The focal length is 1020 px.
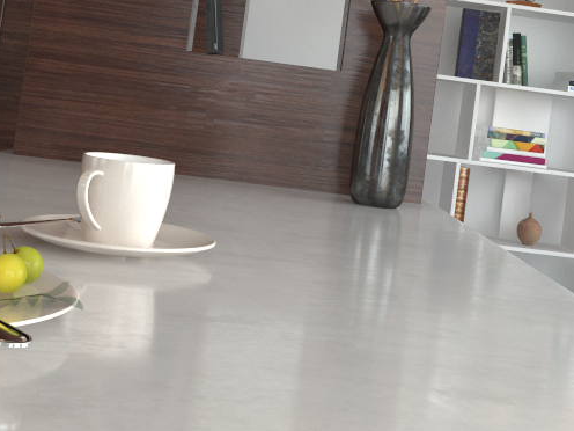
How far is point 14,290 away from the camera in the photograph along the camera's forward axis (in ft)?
2.26

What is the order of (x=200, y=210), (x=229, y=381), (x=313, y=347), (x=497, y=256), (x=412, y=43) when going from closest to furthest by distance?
(x=229, y=381) < (x=313, y=347) < (x=497, y=256) < (x=200, y=210) < (x=412, y=43)

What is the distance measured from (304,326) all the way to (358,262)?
0.33 meters

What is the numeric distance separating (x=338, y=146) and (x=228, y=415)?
1324 mm

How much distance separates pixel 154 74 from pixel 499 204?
3.30 m

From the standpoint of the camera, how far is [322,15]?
15.5 feet

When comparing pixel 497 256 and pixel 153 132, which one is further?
pixel 153 132

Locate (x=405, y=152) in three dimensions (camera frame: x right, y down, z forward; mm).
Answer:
(704, -372, 6057)

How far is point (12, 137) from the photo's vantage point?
120 inches

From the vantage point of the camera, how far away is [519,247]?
180 inches

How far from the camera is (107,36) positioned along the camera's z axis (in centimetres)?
180

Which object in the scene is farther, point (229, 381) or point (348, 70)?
point (348, 70)

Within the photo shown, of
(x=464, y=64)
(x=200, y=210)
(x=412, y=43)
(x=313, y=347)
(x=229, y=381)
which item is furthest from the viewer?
(x=464, y=64)

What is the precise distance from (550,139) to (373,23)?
3.21 m

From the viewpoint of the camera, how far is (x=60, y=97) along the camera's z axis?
1.81 metres

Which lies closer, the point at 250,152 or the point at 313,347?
the point at 313,347

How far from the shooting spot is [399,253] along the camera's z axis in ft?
3.92

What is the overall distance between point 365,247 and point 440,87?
3.69m

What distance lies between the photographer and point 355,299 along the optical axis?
2.90ft

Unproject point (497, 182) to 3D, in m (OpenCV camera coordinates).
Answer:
(1.00, -0.15, 4.85)

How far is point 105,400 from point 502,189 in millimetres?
4458

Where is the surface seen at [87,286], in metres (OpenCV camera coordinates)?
(-0.15, 0.05, 0.81)

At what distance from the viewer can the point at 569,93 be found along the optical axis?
4496 mm
